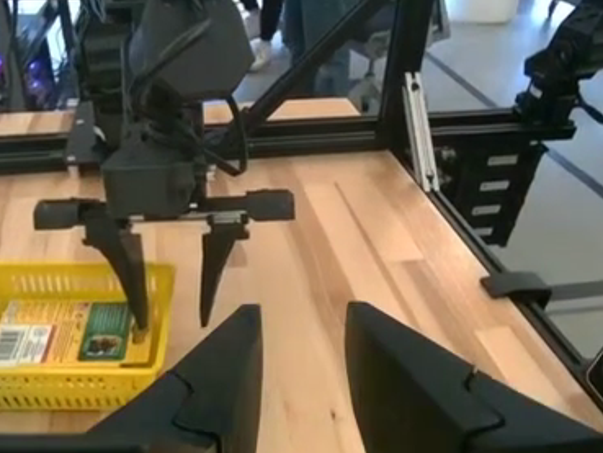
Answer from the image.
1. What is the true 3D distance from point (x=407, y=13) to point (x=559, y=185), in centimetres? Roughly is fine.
210 centimeters
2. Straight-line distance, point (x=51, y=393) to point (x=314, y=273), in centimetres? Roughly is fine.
26 centimeters
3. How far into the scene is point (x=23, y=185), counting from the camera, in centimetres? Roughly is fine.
61 centimeters
